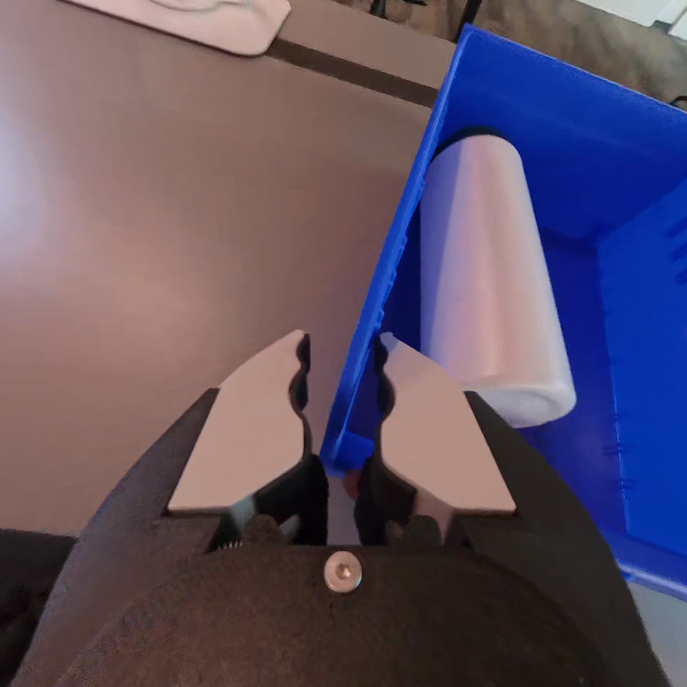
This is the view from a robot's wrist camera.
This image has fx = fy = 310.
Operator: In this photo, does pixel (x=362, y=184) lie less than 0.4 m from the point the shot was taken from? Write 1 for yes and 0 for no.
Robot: 1
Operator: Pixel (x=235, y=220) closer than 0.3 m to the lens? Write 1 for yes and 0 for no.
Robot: 1
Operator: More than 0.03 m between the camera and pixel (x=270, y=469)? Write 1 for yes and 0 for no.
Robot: 1
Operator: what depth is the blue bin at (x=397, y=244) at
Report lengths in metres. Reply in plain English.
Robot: The blue bin at (x=397, y=244) sits about 0.130 m away.
